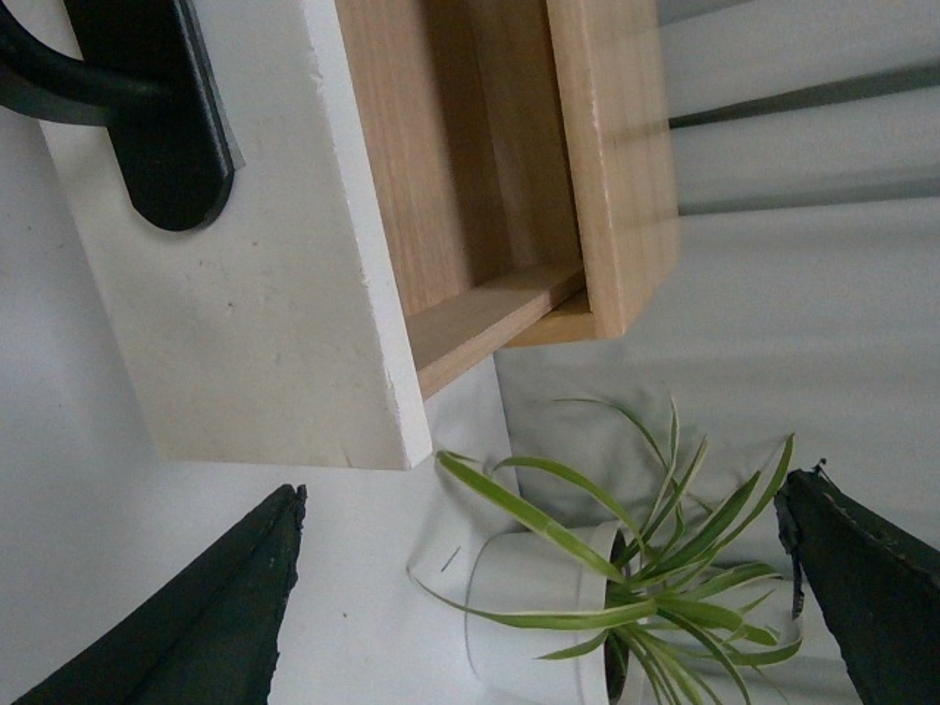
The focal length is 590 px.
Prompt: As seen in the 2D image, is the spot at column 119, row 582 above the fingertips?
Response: no

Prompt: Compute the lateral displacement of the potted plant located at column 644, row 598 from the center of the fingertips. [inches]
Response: right by 5.1 in

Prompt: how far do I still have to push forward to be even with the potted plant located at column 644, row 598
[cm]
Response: 23.2 cm

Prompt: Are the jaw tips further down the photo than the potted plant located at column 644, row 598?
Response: no

